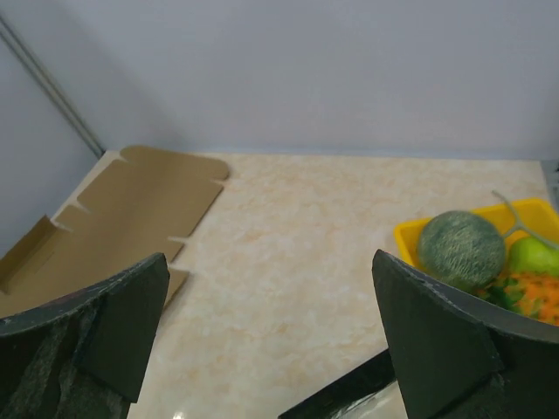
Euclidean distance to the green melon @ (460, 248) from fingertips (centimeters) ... 40.7
